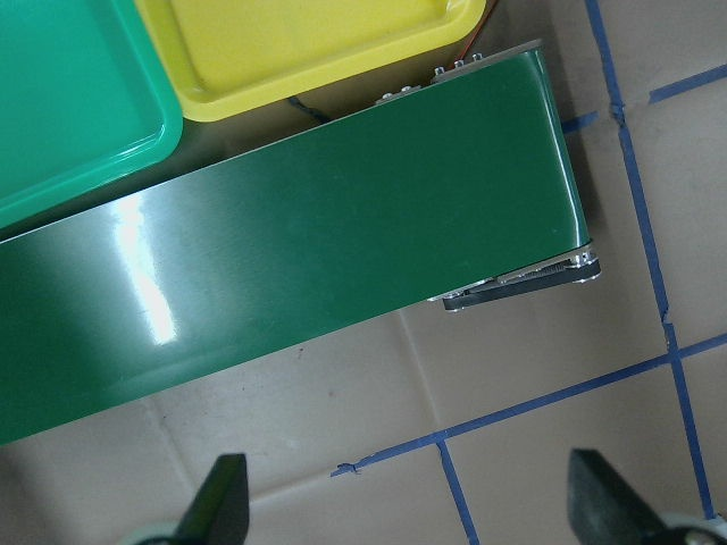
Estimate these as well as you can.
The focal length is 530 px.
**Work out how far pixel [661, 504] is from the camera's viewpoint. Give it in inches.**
21.3 inches

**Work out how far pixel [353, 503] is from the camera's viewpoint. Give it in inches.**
20.7 inches

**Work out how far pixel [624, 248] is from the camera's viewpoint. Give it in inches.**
18.9 inches

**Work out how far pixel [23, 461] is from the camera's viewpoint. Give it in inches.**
19.7 inches

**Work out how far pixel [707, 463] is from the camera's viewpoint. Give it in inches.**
21.0 inches

